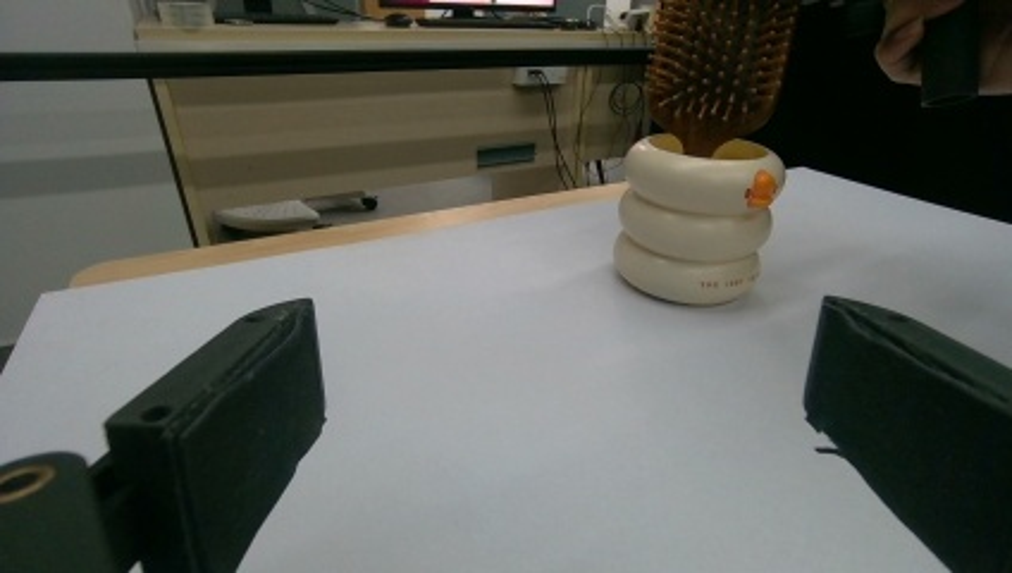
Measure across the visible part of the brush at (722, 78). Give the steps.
True span ≈ 8.1 cm
Edge pixels: (648, 78), (781, 78)
Apparent span = 781 − 648 = 133 px
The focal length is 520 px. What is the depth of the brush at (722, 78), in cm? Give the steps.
Distance from the camera = focal length × true span / apparent span = 520 × 8.1 / 133 = 31.7 cm
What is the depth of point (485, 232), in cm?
46.2
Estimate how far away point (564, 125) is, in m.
1.68
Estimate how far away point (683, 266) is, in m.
0.34
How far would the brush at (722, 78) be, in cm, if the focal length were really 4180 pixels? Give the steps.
Distance from the camera = focal length × true span / apparent span = 4180 × 8.1 / 133 = 254.6 cm
